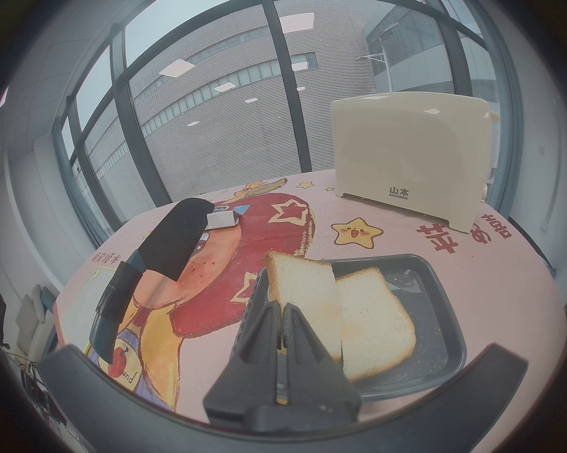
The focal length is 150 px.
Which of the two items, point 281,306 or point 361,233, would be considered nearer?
point 281,306

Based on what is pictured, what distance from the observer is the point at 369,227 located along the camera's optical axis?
0.182m

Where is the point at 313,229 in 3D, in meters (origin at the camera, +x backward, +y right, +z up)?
(-0.206, 0.042, -0.003)

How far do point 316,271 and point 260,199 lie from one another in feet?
0.841

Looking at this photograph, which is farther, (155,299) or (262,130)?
(262,130)

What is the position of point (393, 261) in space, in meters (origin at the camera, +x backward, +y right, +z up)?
(-0.119, 0.101, -0.031)

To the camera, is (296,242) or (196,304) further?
(296,242)

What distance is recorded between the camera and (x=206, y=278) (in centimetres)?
17.2

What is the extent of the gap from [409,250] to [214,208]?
0.390m

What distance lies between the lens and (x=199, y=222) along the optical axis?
243 millimetres

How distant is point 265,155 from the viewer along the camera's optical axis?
109.3 centimetres

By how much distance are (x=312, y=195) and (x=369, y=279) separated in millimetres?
217

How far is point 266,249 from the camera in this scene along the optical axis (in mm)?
194

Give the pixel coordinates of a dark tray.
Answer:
(433, 331)

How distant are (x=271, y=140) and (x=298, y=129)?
0.241 m

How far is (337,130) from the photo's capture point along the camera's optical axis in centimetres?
20.5

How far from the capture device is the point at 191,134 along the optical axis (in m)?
1.021

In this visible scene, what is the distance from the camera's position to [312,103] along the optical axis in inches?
31.50
